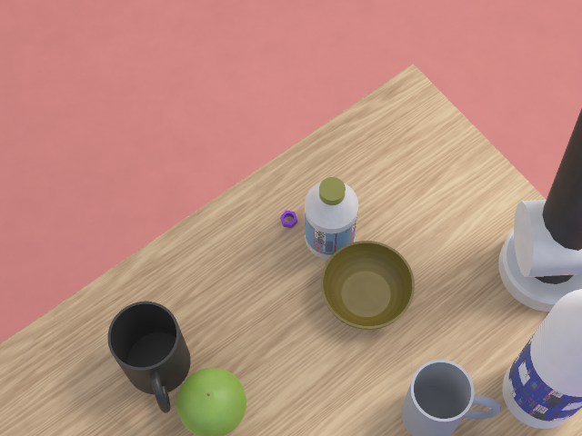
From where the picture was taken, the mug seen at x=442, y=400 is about 110 centimeters away.
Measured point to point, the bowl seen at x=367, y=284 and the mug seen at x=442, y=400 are 17 centimeters apart.
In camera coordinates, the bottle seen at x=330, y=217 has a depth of 109 centimeters.
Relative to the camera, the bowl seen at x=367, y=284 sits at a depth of 116 centimeters.
